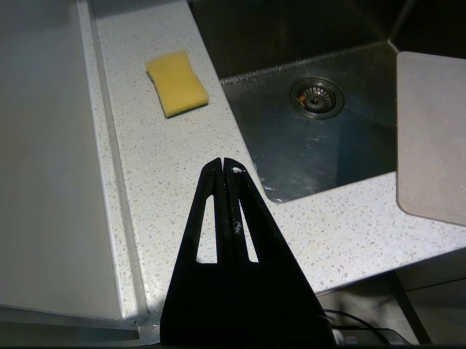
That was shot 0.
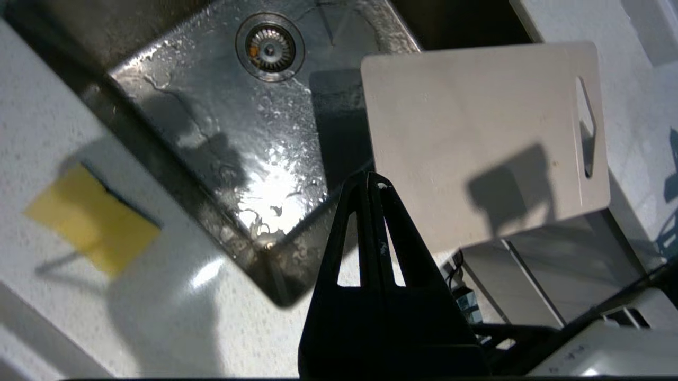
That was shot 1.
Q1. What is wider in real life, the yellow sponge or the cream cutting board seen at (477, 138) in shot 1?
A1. the cream cutting board

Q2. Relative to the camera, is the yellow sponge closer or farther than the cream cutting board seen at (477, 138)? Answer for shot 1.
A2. closer

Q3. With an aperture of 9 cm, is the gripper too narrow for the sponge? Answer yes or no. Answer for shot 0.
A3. no

